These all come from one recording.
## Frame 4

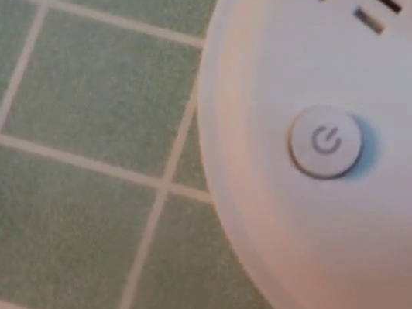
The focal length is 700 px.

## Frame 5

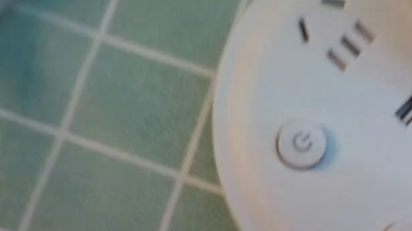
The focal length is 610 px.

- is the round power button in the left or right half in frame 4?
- right
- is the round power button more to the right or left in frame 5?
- right
